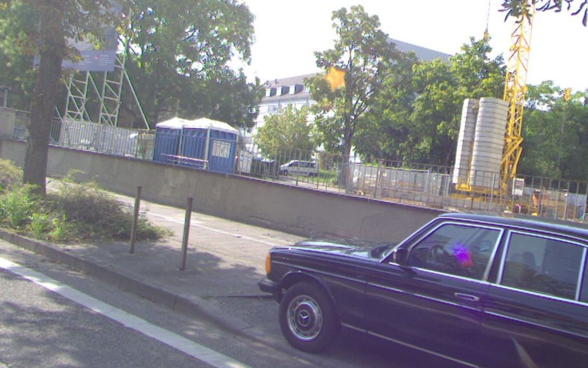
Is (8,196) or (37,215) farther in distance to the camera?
(8,196)

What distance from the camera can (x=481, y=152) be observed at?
100ft

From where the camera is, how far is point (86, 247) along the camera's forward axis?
817cm

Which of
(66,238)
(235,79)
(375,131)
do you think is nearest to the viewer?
(66,238)

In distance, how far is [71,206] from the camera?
9.40 metres

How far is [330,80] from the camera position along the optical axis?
149ft

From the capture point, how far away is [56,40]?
9.57m

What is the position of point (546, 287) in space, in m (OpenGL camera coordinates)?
(2.13, -0.84, -4.35)

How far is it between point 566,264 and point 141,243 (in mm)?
6329

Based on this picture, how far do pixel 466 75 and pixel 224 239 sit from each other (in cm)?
3161

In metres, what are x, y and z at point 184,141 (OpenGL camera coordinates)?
(-2.70, 1.03, -14.29)

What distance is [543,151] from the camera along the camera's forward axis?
57.3 metres

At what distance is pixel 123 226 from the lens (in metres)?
9.06

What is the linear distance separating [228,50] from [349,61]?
1062 centimetres

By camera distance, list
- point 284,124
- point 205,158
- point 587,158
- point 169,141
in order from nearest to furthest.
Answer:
point 205,158
point 169,141
point 587,158
point 284,124

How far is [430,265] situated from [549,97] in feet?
203

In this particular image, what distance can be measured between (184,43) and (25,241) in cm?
2630

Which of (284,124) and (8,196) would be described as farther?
(284,124)

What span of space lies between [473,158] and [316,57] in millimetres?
17025

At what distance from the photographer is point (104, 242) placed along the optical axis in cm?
851

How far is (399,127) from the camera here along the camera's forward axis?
46.3 m

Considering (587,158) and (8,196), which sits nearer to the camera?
(8,196)

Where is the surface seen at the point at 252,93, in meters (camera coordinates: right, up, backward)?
(-2.99, 6.55, -41.77)
